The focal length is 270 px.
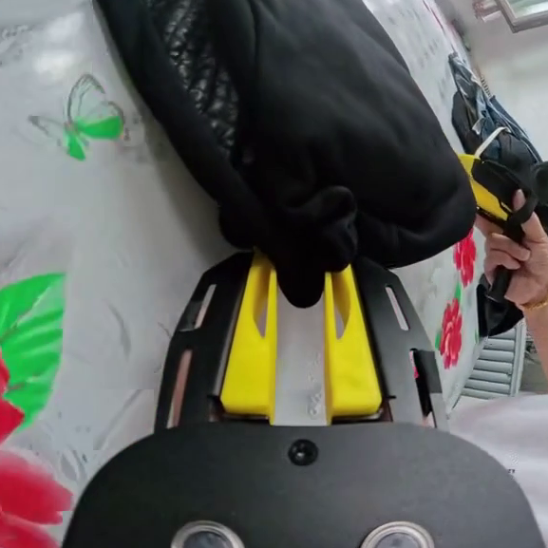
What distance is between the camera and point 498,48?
3.784 feet

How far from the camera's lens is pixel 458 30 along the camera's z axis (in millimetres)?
1278

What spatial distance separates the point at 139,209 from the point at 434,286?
423 mm

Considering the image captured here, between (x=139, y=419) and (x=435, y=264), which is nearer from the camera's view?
(x=139, y=419)

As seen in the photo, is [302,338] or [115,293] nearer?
[115,293]

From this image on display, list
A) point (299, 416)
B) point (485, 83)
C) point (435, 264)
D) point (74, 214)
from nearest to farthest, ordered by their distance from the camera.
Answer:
point (74, 214), point (299, 416), point (435, 264), point (485, 83)

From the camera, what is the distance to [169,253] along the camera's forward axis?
0.15m

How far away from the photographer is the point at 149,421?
0.14 metres

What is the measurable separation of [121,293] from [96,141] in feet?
0.29

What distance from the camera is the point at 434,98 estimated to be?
48.5 centimetres

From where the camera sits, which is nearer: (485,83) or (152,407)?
(152,407)

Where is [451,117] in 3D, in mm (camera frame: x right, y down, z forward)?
(494, -437, 557)

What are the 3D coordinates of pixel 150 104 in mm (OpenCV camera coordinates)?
(-79, -100, 135)

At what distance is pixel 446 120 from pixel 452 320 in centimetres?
51.4

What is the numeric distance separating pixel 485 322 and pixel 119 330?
0.77 m

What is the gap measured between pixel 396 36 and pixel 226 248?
2.018 ft

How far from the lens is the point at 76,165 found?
0.12m

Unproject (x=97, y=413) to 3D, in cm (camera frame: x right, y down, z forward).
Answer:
(-10.3, 8.1, 12.5)

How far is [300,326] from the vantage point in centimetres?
21.5

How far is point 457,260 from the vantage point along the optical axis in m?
0.46

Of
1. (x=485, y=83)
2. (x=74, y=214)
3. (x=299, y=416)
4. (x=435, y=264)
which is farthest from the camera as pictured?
(x=485, y=83)

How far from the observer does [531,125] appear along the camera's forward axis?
1213 mm

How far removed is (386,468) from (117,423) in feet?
0.50
